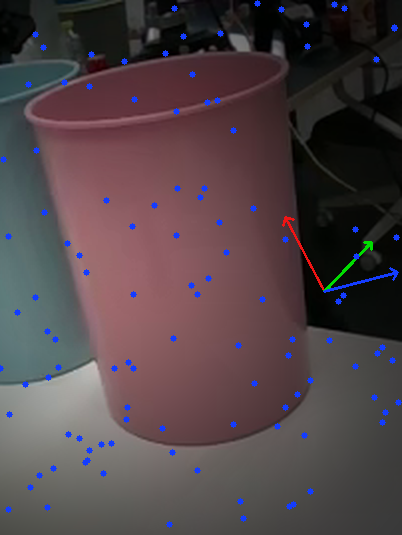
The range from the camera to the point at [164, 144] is 16.4 inches.
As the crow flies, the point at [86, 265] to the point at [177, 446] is 5.3 inches.
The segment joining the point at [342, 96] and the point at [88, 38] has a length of 31.7 inches.
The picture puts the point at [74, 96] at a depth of 21.0 inches.
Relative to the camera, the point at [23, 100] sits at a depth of 20.7 inches.
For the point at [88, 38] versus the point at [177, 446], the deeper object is the point at [88, 38].
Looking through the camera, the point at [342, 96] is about 95.3 inches away.
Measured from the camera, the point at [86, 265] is 18.9 inches away.
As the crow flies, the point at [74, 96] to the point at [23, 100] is 1.4 inches.
